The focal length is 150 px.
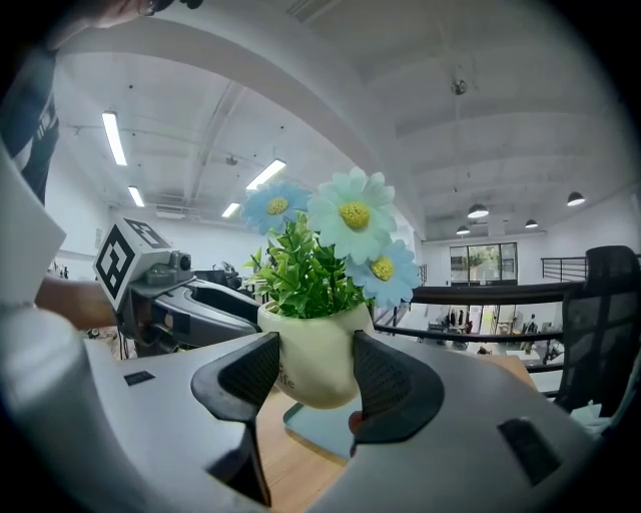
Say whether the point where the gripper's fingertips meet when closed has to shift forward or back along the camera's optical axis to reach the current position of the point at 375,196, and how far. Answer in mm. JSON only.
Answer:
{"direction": "back", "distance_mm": 21}

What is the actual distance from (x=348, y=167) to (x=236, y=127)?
2695mm

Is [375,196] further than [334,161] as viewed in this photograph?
No

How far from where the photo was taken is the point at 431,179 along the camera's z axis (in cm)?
338.4

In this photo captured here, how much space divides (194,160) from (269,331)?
4033 mm

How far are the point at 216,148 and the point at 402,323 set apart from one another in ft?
14.95

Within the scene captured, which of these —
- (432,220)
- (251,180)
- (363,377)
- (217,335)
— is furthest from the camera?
(432,220)

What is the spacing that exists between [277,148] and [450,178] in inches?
178.17

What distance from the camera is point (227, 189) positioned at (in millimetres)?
4086

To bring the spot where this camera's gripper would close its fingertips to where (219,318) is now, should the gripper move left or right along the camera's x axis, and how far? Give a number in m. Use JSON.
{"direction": "left", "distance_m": 0.072}

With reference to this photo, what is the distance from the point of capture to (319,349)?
9.0 cm

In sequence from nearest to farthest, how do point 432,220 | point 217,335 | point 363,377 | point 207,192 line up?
point 363,377 → point 217,335 → point 207,192 → point 432,220

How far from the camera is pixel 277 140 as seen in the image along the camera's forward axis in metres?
2.54

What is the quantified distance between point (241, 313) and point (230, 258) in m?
5.97

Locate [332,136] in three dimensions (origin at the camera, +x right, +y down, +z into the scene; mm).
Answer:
(115, -964, 1016)

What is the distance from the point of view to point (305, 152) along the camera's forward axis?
9.724 ft

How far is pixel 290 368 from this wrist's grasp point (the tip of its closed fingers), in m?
0.03

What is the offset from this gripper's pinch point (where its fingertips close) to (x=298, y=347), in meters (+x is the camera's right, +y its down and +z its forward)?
(-0.005, 0.006, -0.015)

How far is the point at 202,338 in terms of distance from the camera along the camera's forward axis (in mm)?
97

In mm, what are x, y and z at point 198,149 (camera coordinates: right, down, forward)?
(-2304, -2103, 2116)

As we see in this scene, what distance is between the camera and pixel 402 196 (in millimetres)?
2167

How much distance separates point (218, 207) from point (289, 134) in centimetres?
381.6

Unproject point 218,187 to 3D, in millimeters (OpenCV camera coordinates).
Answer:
(-2938, -2090, 3822)

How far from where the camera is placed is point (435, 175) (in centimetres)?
318.2

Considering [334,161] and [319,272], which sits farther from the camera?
[334,161]

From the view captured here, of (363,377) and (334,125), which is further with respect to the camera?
(334,125)

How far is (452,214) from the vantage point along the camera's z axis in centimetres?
485.6
